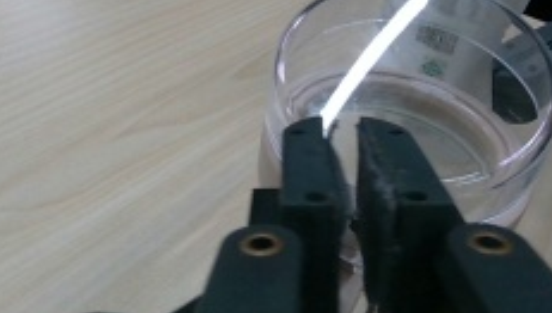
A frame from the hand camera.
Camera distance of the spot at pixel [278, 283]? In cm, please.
The depth is 6.5 cm.

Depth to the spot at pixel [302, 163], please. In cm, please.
I'd say 9.2 cm.

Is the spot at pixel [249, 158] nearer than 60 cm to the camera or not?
yes

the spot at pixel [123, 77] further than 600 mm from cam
no

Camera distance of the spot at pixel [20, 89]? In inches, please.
Estimated at 11.9 in.

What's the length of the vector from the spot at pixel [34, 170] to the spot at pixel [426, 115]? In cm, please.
Roughly 19.1 cm in a straight line.

